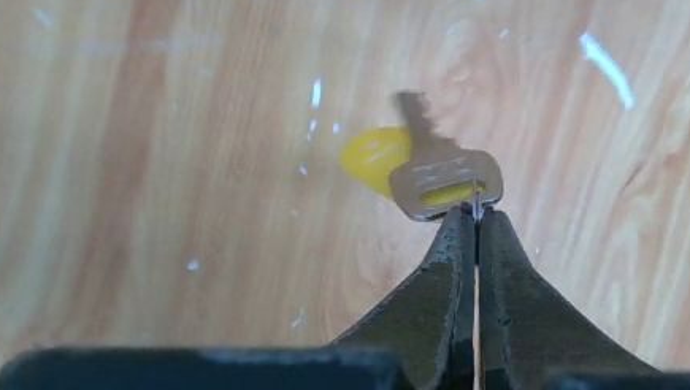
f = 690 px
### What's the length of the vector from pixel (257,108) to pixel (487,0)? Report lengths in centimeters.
9

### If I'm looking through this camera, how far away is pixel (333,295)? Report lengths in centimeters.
25

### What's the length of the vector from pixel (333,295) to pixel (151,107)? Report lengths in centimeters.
9

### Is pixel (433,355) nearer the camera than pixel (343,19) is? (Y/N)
Y

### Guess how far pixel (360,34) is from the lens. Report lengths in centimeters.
23

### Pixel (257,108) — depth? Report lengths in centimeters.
23

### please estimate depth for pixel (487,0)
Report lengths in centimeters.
23

